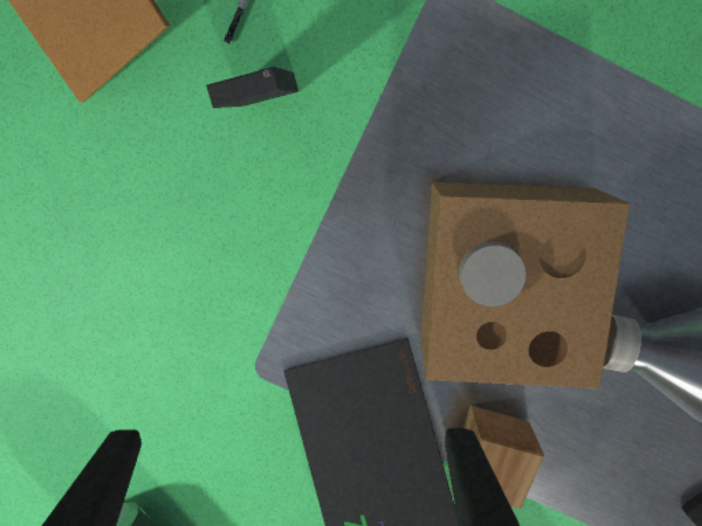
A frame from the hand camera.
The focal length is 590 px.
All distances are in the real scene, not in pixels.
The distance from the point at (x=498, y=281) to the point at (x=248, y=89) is 151 millimetres.
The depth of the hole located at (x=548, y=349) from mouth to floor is 15 millimetres.
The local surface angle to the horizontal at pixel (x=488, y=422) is 90 degrees.
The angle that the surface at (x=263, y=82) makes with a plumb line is 90 degrees.
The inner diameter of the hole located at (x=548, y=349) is 21 millimetres.
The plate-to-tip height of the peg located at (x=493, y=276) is 9 millimetres.
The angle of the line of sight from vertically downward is 16 degrees.
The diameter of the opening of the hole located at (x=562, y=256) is 23 millimetres.
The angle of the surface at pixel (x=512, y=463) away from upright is 90 degrees.
